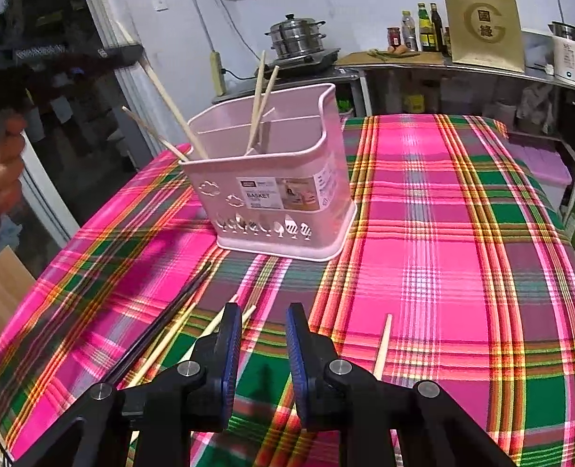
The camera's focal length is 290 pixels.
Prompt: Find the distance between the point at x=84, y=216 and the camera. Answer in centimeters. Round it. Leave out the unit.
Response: 233

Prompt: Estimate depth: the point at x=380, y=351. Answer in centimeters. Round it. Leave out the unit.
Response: 18

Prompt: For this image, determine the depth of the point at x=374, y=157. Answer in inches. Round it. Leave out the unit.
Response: 16

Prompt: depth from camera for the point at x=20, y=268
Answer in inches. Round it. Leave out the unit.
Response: 27

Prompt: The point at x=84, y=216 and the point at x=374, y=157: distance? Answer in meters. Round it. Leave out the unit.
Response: 2.85

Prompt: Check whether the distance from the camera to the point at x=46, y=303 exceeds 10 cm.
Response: Yes

